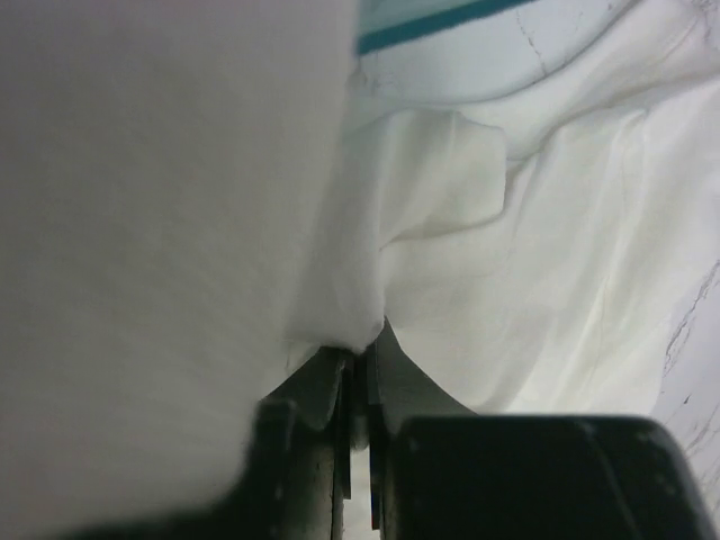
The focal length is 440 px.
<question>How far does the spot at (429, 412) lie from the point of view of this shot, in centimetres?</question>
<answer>7.3 centimetres</answer>
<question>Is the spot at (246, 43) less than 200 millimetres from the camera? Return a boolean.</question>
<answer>true</answer>
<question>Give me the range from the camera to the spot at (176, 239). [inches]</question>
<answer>5.0 inches</answer>
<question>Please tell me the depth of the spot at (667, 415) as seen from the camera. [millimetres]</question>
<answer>319 millimetres</answer>
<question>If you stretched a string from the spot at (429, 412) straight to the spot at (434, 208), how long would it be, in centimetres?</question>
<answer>9.5 centimetres</answer>
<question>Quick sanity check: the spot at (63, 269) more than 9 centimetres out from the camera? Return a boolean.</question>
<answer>true</answer>
